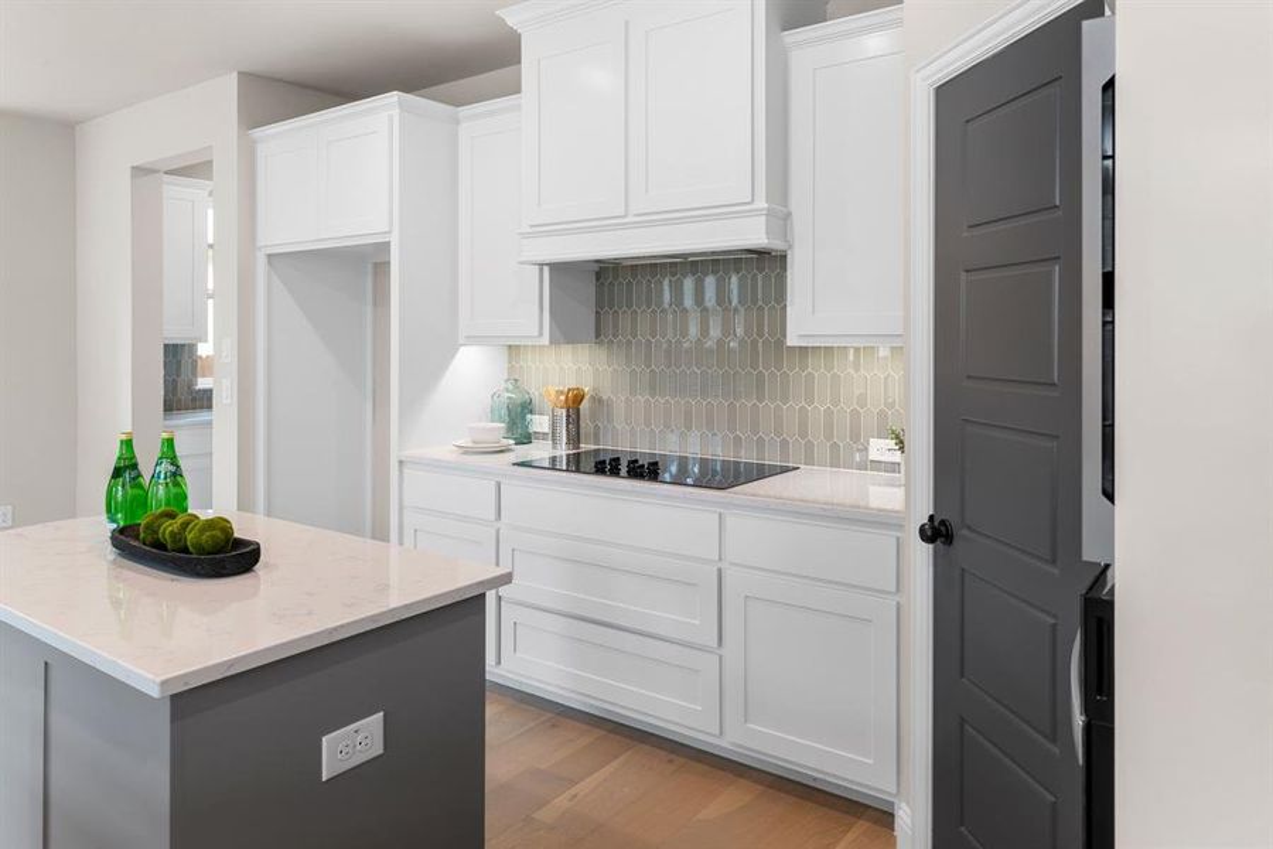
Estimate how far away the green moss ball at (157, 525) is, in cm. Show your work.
Edges: (167, 508), (151, 548)
Real size ≈ 9.1 cm
Apparent size = sqrt((167 - 151)^2 + (548 - 508)^2) = 43 px
Focal length ≈ 870 px
Distance from the camera = focal length * real size / apparent size = 870 * 9.1 / 43 = 184.1 cm
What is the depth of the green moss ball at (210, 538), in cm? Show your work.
Edges: (185, 535), (235, 535)
Real size ≈ 10.2 cm
Apparent size = 235 - 185 = 50 px
Distance from the camera = focal length * real size / apparent size = 870 * 10.2 / 50 = 177.5 cm
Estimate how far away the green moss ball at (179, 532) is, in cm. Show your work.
Edges: (180, 514), (180, 552)
Real size ≈ 7.9 cm
Apparent size = 552 - 514 = 38 px
Distance from the camera = focal length * real size / apparent size = 870 * 7.9 / 38 = 180.9 cm
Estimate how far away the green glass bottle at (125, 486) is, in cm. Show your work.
Edges: (126, 431), (126, 525)
Real size ≈ 22.2 cm
Apparent size = 525 - 431 = 94 px
Distance from the camera = focal length * real size / apparent size = 870 * 22.2 / 94 = 205.5 cm
